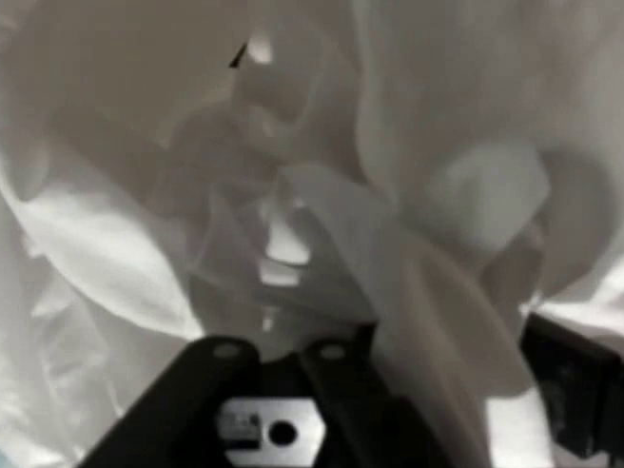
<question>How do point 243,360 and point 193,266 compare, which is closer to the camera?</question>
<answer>Point 243,360 is closer.</answer>
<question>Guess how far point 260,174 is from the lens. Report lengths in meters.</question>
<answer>0.149 meters from the camera.</answer>
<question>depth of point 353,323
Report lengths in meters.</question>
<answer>0.137 meters or so.</answer>
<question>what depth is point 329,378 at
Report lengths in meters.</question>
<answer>Looks like 0.116 meters.</answer>
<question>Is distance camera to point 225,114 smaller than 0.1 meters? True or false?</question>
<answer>false</answer>
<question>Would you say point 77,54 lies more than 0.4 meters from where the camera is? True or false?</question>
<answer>false</answer>
